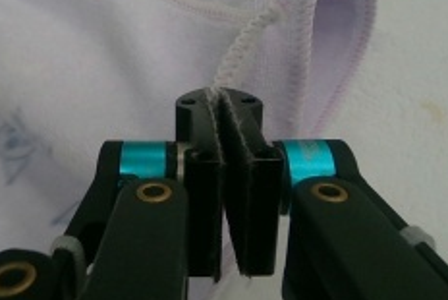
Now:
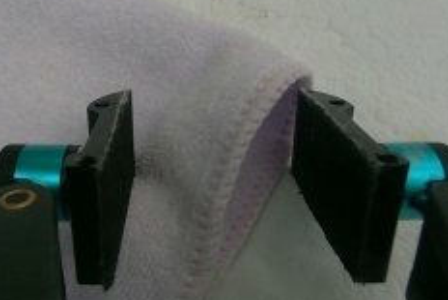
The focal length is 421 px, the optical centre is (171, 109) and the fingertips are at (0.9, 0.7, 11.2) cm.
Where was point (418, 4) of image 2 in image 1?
[425, 27]
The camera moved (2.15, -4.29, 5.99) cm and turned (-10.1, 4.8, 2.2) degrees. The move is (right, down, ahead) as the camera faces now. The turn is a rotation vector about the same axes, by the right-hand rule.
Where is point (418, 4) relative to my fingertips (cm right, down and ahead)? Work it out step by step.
In image 1: (425, 27)
Lens distortion: small
Without the rotation = (425, 27) rotated by (10.1, -4.8, -2.2) degrees = (386, -57)
Parallax in y = -57 - 4 = -61 px
Pixels from centre = -57 - 109 = -166 px
Depth = (focal length * move down - pixels from centre * move ahead) / parallax = (421 * (-4.29) - (-166) * 5.99) / (-61) = (-1806.09 - (-994.34)) / (-61) = -811.75 / (-61) = 13.3 cm
Right of the camera = (x - centre x) * depth / focal length = (418 - 171) * 13.3 / 421 = 7.8 cm
Down from the camera = (y - centre y) * depth / focal length = (4 - 109) * 13.3 / 421 = -3.3 cm
From the fingertips = (right, down, depth) - fingertips = (7.8, -3.3, 13.3) - (0.9, 0.7, 11.2) = (6.9, -4.0, 2.1) cm
Would the fingertips close on that exact spot? no
